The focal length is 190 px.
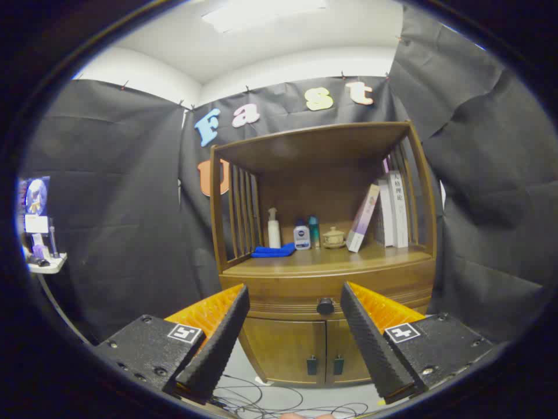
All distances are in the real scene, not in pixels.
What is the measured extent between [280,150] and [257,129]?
0.92m

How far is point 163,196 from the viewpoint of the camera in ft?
3.46

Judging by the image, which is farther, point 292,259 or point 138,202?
point 138,202

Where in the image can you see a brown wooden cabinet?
(322, 250)

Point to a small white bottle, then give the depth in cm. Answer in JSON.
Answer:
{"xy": [301, 235], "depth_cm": 70.9}

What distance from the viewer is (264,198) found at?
801mm

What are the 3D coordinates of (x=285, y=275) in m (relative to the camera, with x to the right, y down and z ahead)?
(0.011, 0.173, 0.405)

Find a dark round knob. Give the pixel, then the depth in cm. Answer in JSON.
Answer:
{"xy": [325, 305], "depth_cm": 32.4}

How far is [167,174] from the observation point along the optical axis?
3.613ft

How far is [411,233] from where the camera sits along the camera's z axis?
45.4 cm

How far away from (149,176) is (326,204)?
1079 mm

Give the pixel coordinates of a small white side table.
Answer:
(46, 264)

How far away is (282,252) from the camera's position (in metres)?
0.61

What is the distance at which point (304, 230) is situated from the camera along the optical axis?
0.71m

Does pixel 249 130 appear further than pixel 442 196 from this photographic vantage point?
Yes

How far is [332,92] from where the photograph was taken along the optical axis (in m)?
1.26

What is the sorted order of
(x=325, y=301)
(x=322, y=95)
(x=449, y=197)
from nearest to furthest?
1. (x=325, y=301)
2. (x=449, y=197)
3. (x=322, y=95)

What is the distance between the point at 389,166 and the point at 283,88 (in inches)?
54.94

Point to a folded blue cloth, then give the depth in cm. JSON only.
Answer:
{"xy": [272, 251], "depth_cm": 61.5}

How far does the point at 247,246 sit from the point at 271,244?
0.12m

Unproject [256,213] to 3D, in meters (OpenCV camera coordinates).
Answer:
(-0.093, 0.020, 0.770)

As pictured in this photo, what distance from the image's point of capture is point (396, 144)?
0.48m
